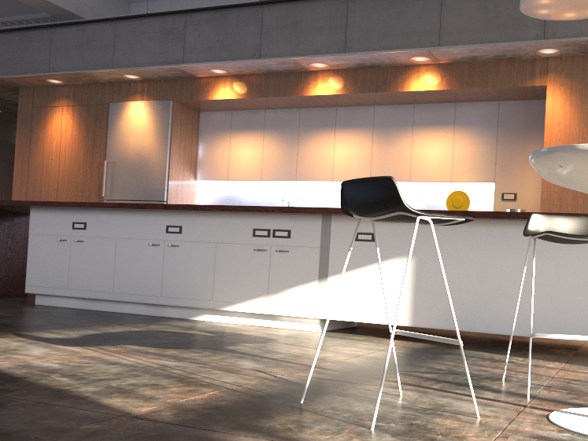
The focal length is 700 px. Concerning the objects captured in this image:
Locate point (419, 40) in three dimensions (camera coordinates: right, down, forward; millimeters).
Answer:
(1238, -1781, 6910)

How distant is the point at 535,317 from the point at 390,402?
7.82 ft

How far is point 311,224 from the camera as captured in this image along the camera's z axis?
5.47 meters

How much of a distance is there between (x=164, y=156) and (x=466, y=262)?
4.91 metres

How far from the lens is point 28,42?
9.31 meters

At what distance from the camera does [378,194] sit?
238cm

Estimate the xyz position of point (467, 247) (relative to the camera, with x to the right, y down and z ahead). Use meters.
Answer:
(1.24, 0.19, 4.89)

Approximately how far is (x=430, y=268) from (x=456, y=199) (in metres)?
2.58

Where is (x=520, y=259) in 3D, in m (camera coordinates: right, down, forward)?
(1.57, 0.27, 4.71)

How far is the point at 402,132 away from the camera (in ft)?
26.3

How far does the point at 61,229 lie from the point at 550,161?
208 inches

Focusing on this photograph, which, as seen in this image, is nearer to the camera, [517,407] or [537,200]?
[517,407]

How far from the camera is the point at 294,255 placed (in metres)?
5.52

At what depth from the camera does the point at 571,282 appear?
454cm

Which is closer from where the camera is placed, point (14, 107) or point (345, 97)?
point (345, 97)

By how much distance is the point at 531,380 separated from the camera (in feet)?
11.0

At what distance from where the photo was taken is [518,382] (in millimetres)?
3272

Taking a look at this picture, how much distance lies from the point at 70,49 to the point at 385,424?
788 centimetres

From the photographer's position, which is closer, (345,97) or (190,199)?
(345,97)

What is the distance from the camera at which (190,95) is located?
8.72 meters

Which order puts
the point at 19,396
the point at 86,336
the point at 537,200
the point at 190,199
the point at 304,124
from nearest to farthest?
the point at 19,396
the point at 86,336
the point at 537,200
the point at 304,124
the point at 190,199

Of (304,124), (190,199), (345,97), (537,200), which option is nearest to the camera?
(537,200)

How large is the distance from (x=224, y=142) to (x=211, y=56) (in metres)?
1.36
